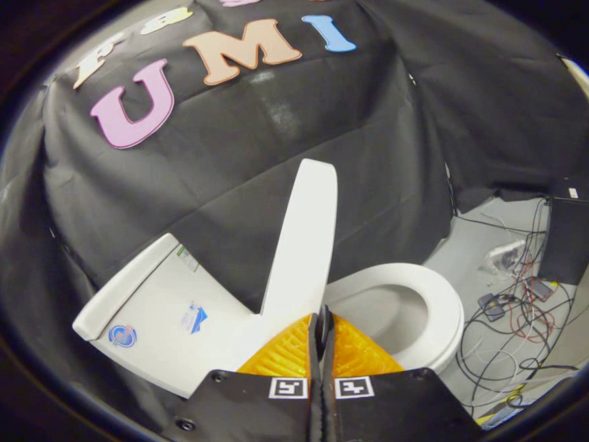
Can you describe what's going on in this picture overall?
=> A gripper with yellow-orange fingers is held in front of a white toilet that looks tilted in the view. Black cloth hangs behind it with colourful cut-out letters attached. Tangled cables lie on the grey floor off to the right.
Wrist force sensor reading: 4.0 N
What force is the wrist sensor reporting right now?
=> The wrist force sensor reads 4.0 N.
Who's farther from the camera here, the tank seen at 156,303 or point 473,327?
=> point 473,327
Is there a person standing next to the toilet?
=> No, there is no person in view.
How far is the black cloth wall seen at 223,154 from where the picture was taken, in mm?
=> around 628mm
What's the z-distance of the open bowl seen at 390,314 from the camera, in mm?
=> around 421mm
